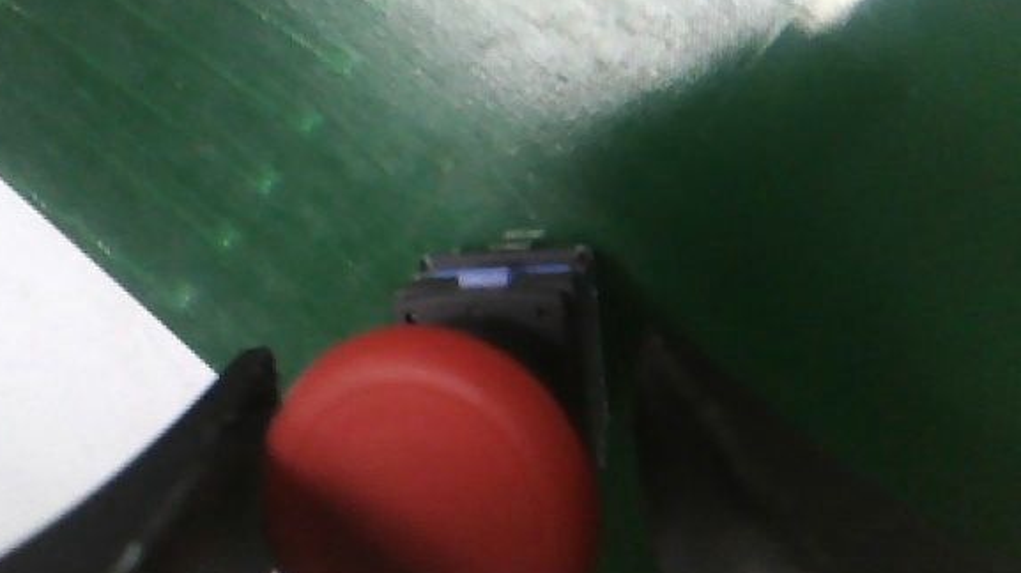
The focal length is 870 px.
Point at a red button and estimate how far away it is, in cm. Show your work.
Position in the image: (432, 488)
Opposite edges: (266, 469), (590, 469)
Apparent size = 590 - 266 = 324 px
True size ≈ 3.4 cm
Depth = focal length · true size / apparent size = 870 · 3.4 / 324 = 9.1 cm
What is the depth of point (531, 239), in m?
0.163
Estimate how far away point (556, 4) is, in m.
0.159
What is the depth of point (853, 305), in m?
0.150
